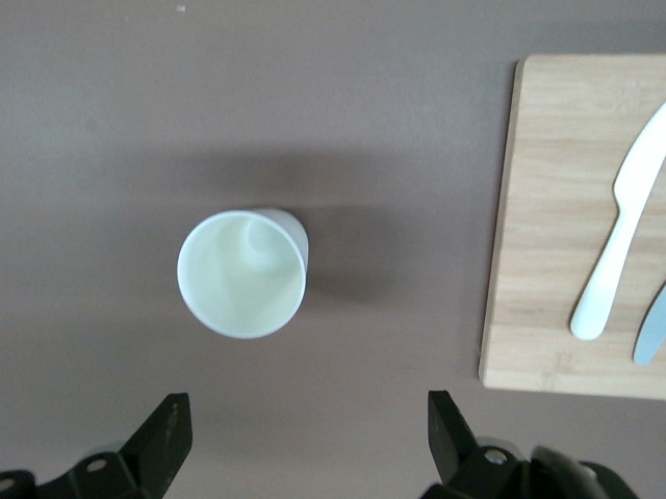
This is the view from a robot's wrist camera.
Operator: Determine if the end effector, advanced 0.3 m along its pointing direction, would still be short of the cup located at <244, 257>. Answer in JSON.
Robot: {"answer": false}
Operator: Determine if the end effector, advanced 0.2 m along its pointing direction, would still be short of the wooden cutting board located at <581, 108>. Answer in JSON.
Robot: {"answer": false}
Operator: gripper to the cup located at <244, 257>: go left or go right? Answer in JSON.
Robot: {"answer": "left"}
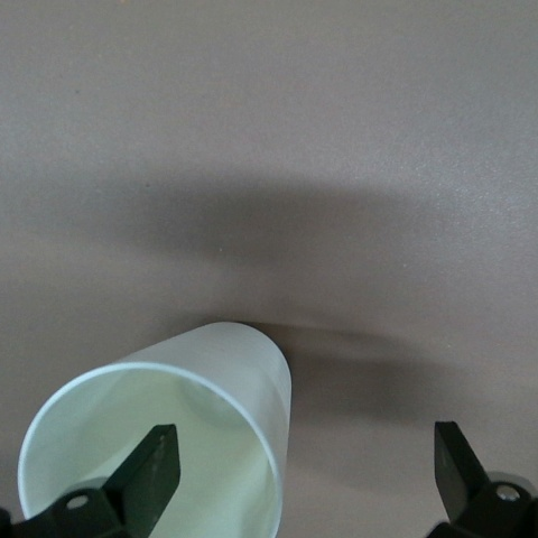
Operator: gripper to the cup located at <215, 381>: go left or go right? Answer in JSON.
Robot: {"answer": "left"}
